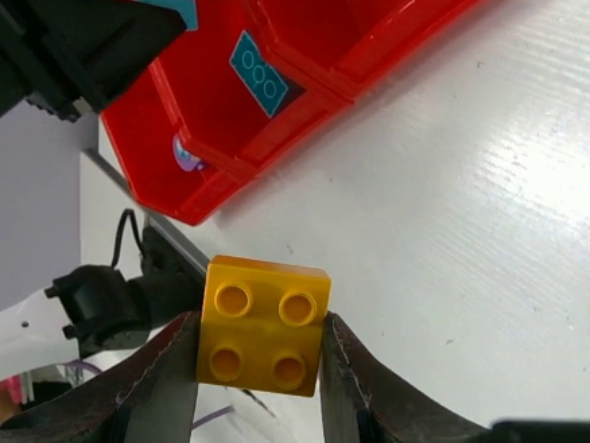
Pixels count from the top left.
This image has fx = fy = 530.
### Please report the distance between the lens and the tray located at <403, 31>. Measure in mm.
About 301 mm

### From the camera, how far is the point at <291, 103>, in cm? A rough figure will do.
About 37 cm

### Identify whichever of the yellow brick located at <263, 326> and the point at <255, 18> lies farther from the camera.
The point at <255, 18>

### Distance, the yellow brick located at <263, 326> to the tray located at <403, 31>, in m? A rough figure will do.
About 0.22 m

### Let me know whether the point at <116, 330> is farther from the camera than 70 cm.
No

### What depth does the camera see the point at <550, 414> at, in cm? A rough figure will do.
About 32 cm

